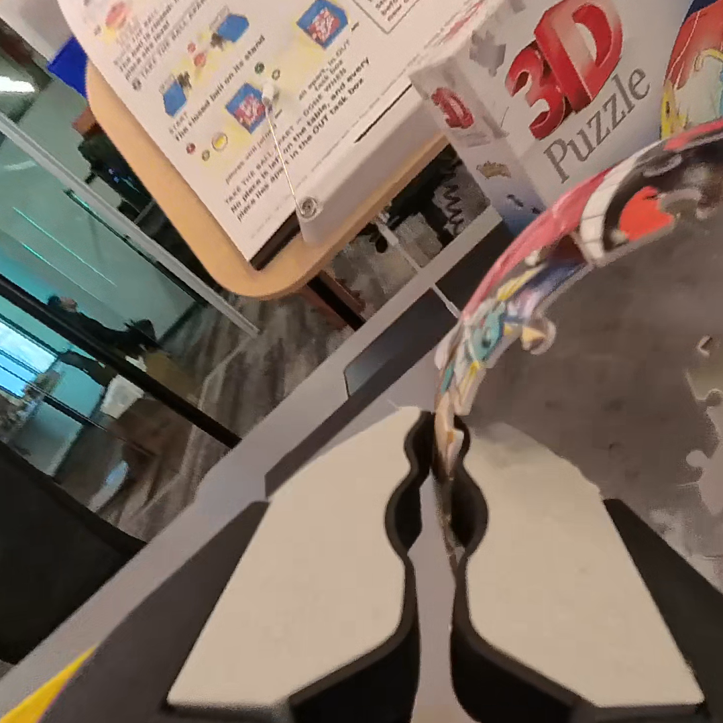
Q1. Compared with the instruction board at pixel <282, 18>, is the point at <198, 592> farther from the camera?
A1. No.

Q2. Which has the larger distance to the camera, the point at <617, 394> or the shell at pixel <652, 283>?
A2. The point at <617, 394> is further.

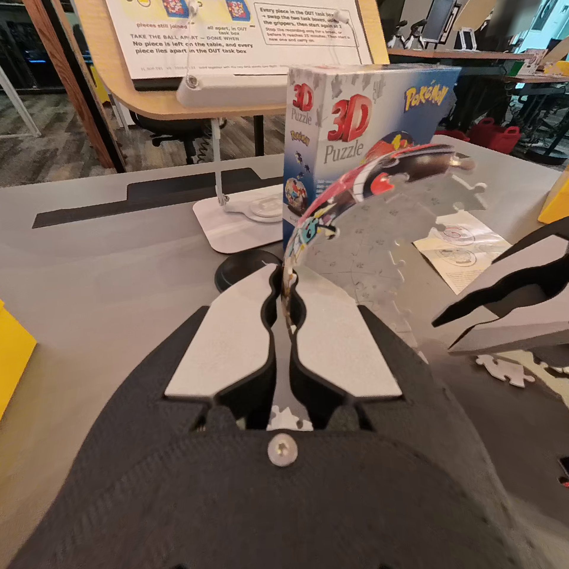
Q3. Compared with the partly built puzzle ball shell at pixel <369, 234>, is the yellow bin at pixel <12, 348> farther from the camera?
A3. Yes.

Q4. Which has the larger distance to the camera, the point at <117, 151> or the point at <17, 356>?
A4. The point at <117, 151> is further.

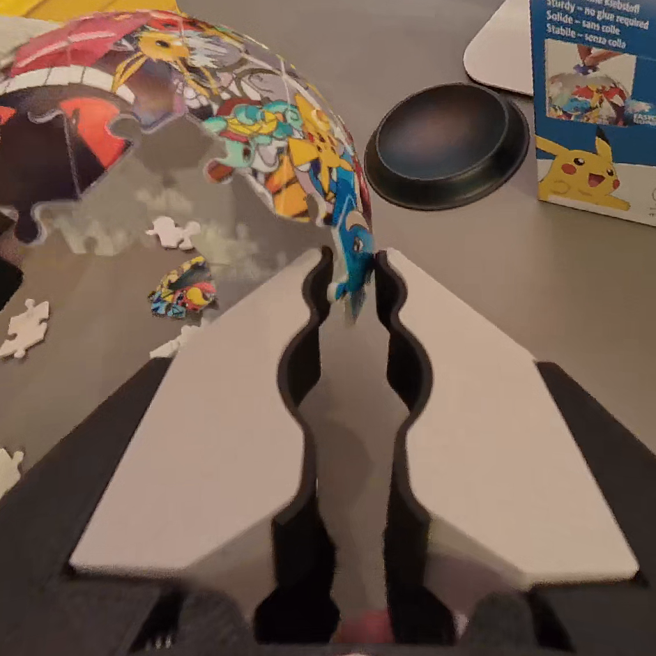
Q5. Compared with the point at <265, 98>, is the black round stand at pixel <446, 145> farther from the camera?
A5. Yes.

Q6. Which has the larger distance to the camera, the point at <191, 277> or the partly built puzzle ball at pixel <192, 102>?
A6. The point at <191, 277> is further.

